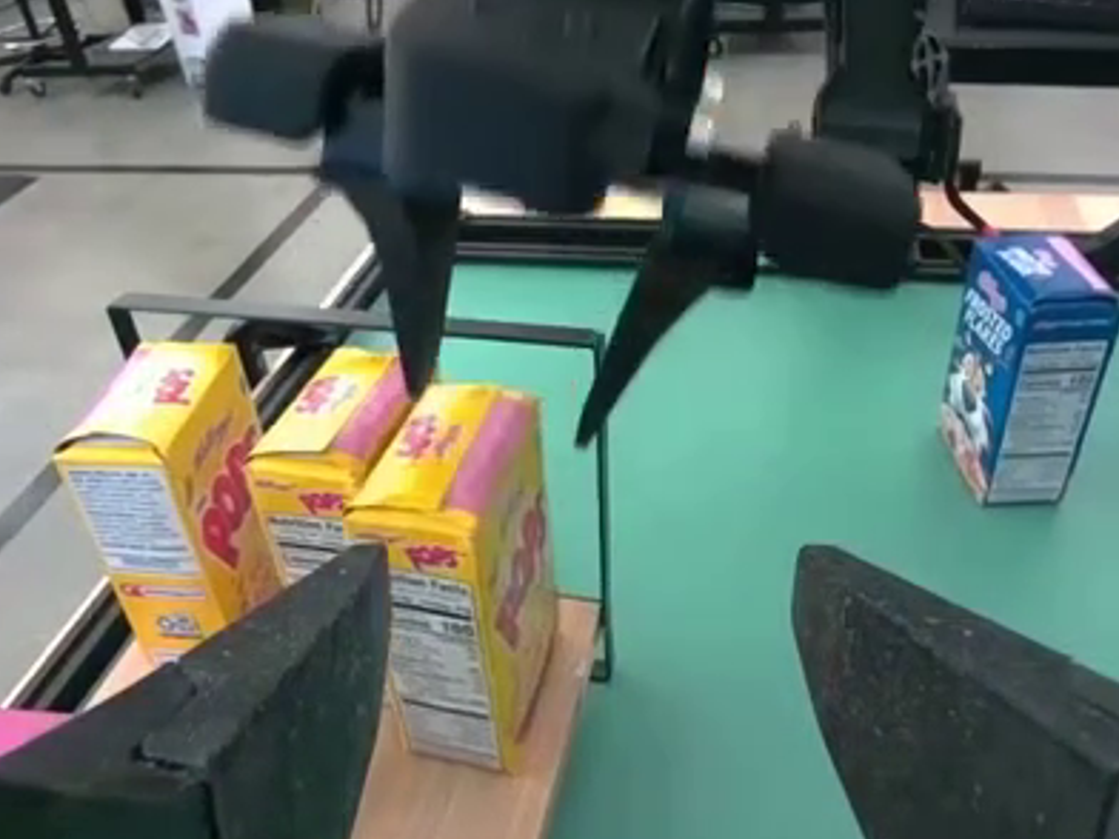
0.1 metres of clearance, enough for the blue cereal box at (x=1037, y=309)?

yes

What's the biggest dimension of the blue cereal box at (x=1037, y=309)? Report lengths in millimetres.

About 135 millimetres.

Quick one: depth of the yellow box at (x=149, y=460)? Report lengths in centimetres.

That's 30.6 centimetres.

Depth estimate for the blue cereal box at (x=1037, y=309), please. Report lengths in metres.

That's 0.414 metres.

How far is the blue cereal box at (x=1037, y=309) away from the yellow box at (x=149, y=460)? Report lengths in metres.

Around 0.379 metres, point to point.

